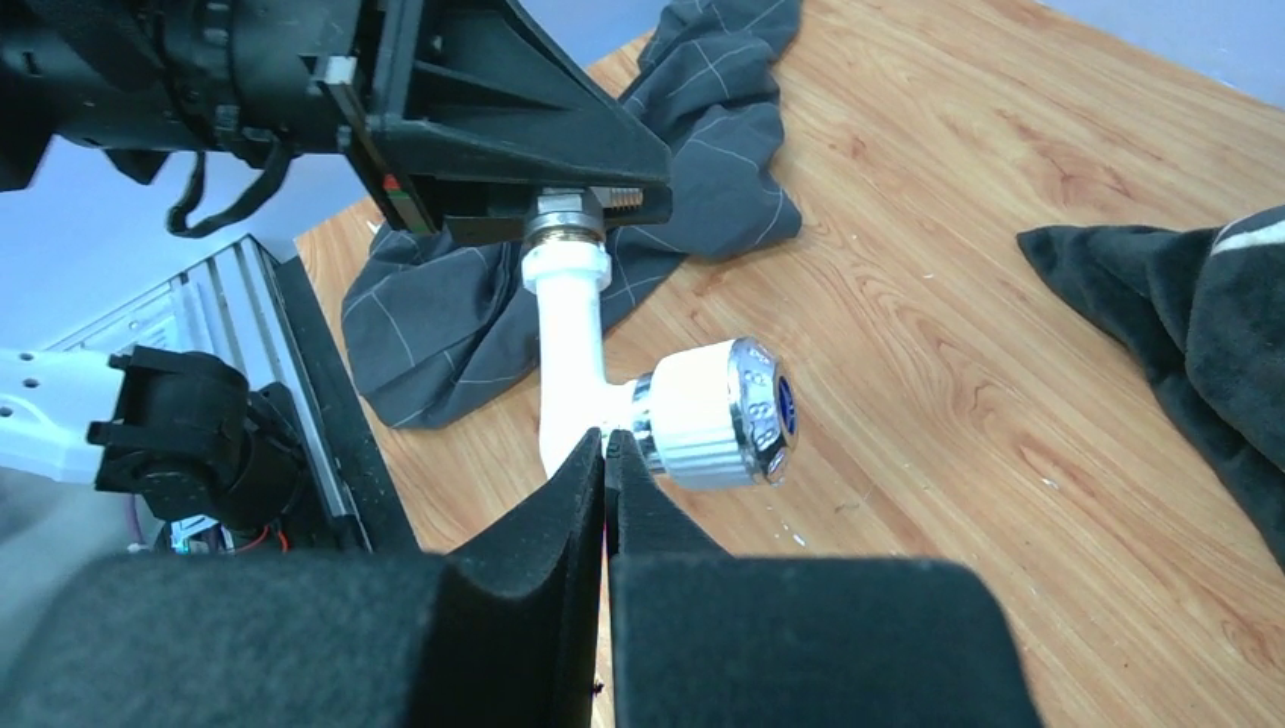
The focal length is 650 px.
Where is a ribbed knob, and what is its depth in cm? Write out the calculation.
Pixel: (715, 398)
Endpoints: (708, 346), (721, 488)
Apparent span = √((721 − 708)² + (488 − 346)²) = 143 px
Actual span ≈ 3.6 cm
Depth = focal length × actual span ÷ apparent span = 650 × 3.6 ÷ 143 = 16.4 cm
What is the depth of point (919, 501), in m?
0.396
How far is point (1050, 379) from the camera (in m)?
0.417
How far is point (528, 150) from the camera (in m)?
0.190
